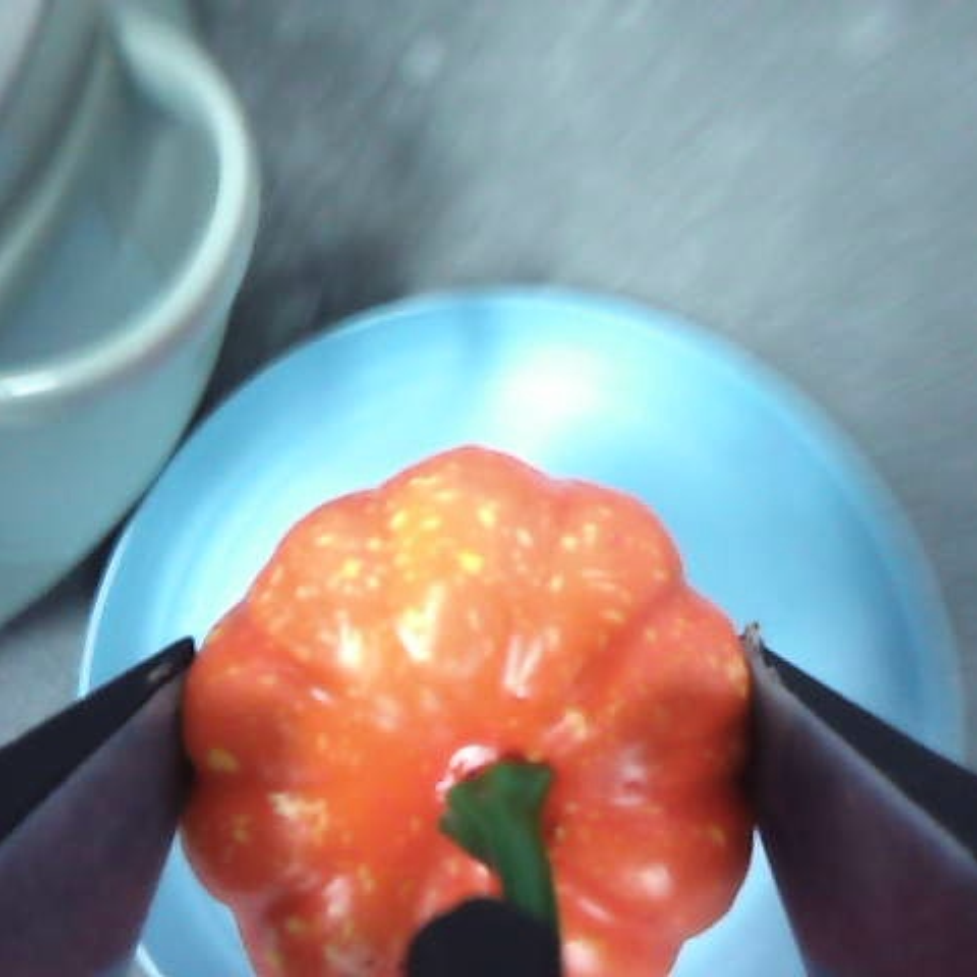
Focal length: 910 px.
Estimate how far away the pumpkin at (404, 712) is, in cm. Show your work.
Actual size ≈ 6.8 cm
Edges: (186, 712), (743, 712)
Apparent size = 743 − 186 = 557 px
Depth = focal length × actual size ÷ apparent size = 910 × 6.8 ÷ 557 = 11.1 cm
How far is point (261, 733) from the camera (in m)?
0.10
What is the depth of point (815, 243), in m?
0.28
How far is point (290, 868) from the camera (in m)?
0.10
